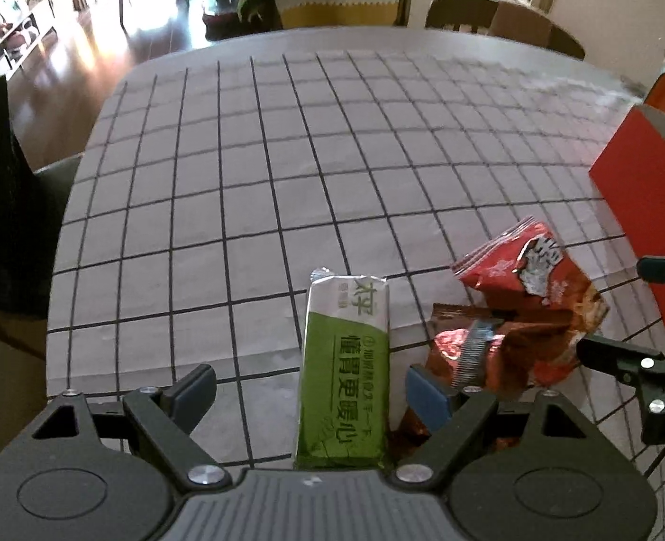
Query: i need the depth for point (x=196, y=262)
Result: 22.6 centimetres
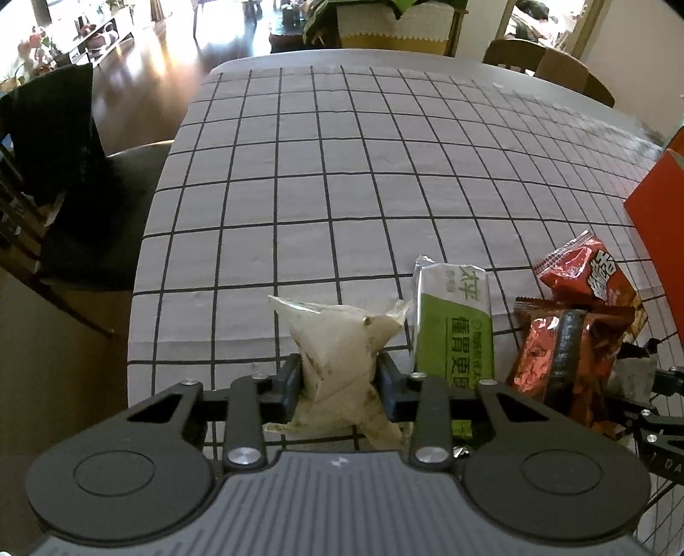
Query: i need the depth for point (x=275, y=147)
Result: 26.1 centimetres
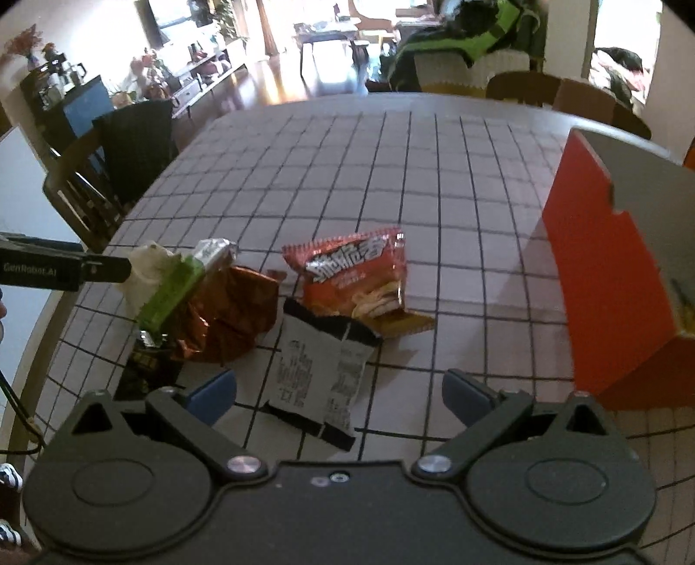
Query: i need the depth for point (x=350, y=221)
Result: 30.7 centimetres
